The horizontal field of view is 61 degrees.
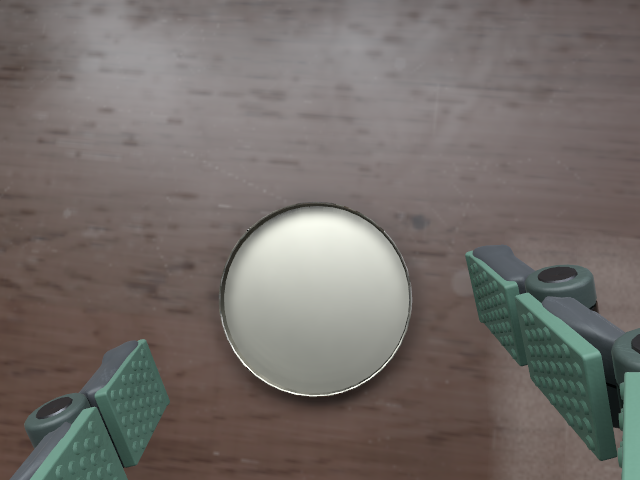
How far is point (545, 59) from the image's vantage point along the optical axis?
0.800 ft

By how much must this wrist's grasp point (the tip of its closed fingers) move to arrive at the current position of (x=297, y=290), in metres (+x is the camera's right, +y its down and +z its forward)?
(-0.008, -0.010, 0.072)

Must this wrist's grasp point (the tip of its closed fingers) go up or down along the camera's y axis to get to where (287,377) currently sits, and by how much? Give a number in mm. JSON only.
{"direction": "down", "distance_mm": 27}

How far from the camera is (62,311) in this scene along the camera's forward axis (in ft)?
0.817

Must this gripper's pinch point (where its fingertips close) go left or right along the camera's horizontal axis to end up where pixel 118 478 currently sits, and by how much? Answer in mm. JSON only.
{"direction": "left", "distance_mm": 50}

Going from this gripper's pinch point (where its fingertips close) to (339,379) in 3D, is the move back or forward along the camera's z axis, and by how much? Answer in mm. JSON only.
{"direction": "forward", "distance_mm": 66}

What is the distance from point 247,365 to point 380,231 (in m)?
0.081

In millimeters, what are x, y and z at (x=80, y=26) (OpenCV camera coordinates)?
(-116, -104, 266)

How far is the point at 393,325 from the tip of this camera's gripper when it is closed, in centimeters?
7.4

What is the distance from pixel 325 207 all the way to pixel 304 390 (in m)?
0.080

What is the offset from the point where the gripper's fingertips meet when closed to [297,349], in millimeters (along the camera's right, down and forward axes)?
(-8, 15, 69)

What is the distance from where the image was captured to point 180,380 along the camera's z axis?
0.241 m

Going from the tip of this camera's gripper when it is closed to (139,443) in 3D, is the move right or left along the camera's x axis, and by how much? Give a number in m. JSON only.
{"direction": "left", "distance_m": 0.050}

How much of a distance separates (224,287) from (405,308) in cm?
7.9

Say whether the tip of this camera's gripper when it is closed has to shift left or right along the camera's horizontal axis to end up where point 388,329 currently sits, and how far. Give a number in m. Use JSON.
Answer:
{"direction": "right", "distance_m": 0.031}

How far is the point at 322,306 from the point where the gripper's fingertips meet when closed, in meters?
0.070

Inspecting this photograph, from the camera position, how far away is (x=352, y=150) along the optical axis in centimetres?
24.6

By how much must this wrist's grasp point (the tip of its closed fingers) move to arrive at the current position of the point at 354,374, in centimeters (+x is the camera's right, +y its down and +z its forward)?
(1.7, 2.5, 6.5)

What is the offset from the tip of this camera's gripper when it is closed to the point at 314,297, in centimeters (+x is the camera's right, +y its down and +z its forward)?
(0.0, -0.7, 7.1)

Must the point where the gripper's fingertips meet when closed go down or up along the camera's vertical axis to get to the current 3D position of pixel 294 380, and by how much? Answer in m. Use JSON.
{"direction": "down", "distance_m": 0.028}
